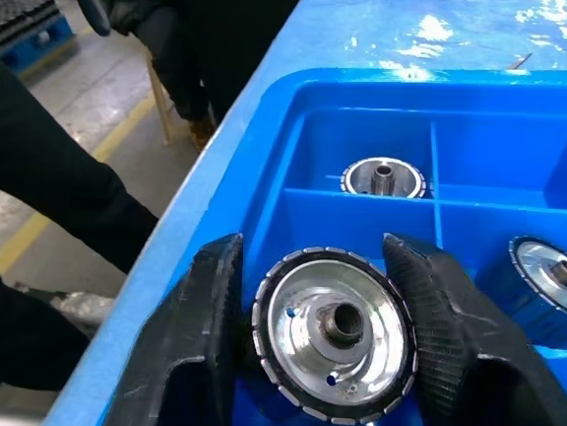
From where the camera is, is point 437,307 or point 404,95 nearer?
point 437,307

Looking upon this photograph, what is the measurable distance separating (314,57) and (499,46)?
14.1 cm

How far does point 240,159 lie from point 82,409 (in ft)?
0.331

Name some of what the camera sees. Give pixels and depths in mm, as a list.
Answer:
- roller (335,335): 78 mm

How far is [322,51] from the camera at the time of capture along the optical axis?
32.5cm

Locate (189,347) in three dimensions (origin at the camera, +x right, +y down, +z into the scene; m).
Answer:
(-0.015, 0.021, 0.060)

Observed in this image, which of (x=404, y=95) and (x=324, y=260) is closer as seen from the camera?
(x=324, y=260)

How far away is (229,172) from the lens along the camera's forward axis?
13.5 centimetres

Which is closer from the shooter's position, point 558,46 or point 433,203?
point 433,203

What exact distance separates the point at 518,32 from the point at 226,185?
12.21 inches

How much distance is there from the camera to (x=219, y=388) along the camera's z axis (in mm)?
61

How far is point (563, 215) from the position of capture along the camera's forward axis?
12.8cm

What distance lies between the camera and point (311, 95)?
0.168 metres

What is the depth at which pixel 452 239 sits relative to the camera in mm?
142

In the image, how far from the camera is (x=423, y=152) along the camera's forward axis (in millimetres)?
172

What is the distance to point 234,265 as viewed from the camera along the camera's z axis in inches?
3.26

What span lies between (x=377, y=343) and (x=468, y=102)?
0.383ft

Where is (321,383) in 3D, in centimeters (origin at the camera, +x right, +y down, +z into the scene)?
(0.7, 3.3, 7.6)
